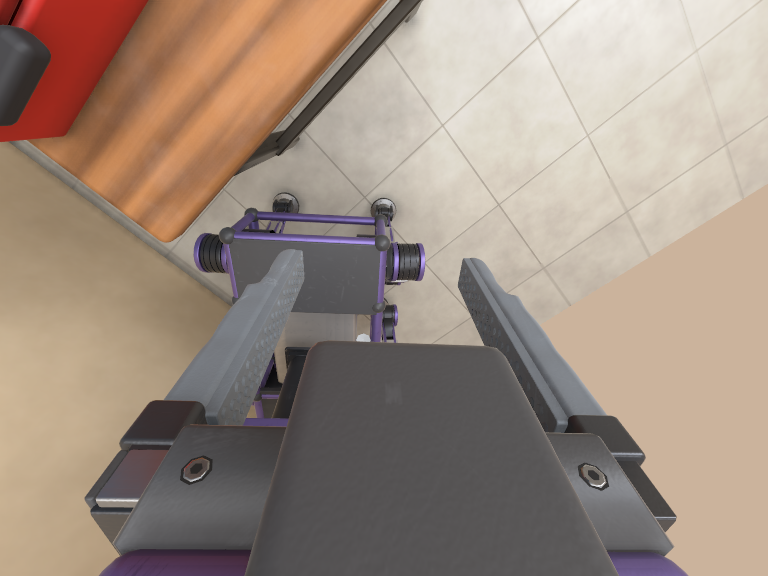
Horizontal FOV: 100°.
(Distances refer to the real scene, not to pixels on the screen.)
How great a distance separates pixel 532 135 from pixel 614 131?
0.276 metres

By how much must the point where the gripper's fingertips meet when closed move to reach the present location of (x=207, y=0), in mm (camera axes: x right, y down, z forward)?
(-165, -259, 135)

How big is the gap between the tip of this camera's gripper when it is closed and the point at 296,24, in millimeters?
297

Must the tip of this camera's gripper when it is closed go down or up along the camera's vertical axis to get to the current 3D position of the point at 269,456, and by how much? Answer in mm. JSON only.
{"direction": "down", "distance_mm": 39}

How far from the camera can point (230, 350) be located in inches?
3.66

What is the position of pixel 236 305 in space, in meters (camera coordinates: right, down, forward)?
(-0.052, 0.006, 0.114)

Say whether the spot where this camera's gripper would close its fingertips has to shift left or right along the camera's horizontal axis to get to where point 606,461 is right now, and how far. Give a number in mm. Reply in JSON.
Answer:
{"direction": "right", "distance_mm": 41}

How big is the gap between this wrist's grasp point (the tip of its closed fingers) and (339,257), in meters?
0.496

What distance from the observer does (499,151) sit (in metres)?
1.105

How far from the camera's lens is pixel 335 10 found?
30.9cm

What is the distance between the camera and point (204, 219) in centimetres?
118.9

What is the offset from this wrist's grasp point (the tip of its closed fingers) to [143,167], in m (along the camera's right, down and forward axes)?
(-0.276, -0.129, 0.204)

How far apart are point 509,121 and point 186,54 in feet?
3.307

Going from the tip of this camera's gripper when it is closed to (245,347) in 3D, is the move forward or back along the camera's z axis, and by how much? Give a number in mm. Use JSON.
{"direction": "back", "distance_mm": 72}

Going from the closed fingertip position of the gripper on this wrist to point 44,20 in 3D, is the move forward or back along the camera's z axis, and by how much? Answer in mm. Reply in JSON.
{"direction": "forward", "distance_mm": 70}

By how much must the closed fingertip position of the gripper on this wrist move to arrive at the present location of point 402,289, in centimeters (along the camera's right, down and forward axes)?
(7.8, 1.6, 118.9)

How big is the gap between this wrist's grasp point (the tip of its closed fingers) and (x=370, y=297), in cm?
53.4

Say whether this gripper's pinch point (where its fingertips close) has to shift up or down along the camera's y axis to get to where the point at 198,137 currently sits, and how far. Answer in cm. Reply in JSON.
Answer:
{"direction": "up", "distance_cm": 15.7}

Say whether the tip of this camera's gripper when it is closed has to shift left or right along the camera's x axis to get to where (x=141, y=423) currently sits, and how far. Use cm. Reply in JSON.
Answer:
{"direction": "left", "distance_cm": 5.0}

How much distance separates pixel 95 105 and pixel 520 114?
3.602 ft
